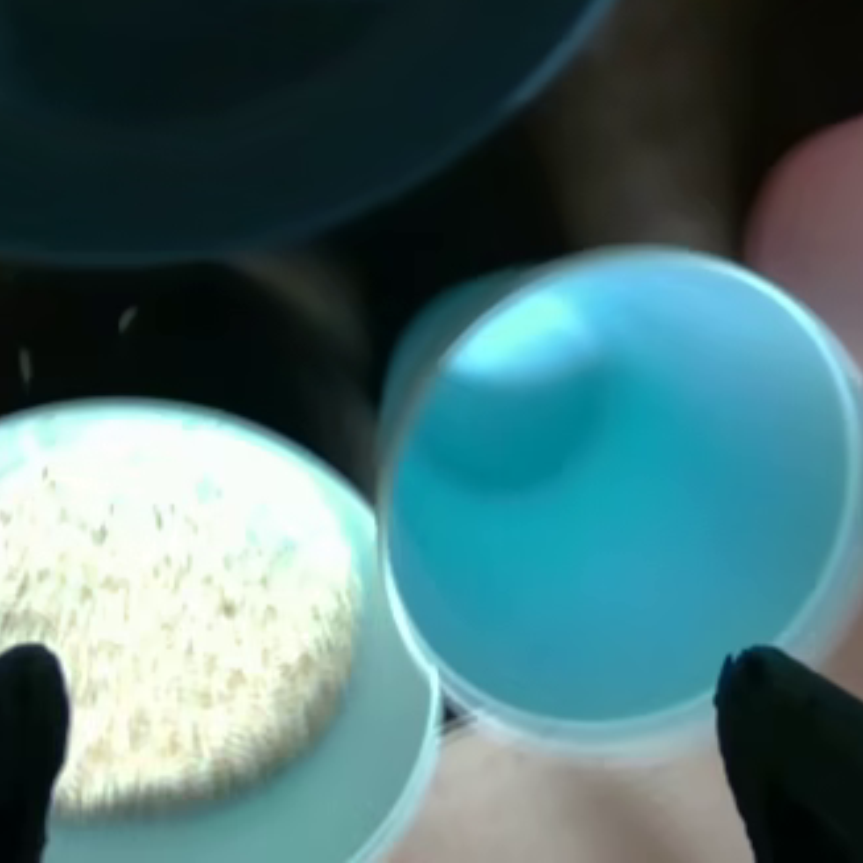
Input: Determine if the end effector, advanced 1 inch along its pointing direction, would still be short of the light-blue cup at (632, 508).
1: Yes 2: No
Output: 1
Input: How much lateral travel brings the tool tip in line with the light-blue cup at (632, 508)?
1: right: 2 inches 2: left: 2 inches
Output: 1
